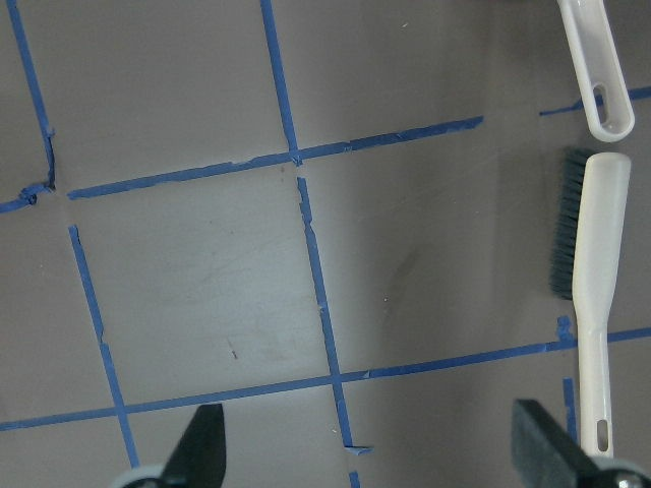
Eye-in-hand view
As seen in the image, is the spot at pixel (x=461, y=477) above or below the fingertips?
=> Below
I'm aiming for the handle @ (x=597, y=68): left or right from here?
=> Right
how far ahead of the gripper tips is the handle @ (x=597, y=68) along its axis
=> Around 22.6 centimeters
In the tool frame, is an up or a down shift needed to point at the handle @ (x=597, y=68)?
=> Up
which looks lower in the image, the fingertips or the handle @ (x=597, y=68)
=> The fingertips
